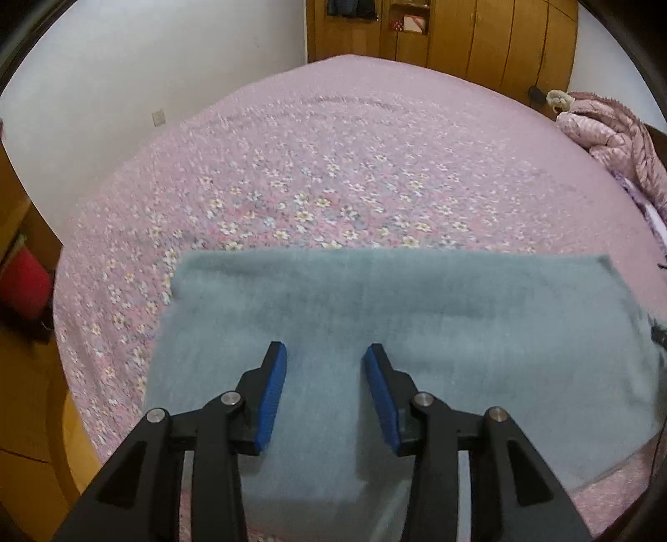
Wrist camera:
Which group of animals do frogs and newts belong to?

Frogs and newts are amphibians.

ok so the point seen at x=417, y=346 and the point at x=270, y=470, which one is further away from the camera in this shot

The point seen at x=417, y=346

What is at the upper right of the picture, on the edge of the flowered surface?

It is a bunched-up pile of pink fabric.

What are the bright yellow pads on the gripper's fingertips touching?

The pads are blue, not yellow.

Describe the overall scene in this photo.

A wide-angle view shows a room with a surface covered in pink flowered fabric and a plain piece of cloth laid on top. Two dark gripper fingers reach in from the bottom, and wooden furniture and pale walls are visible in the background.

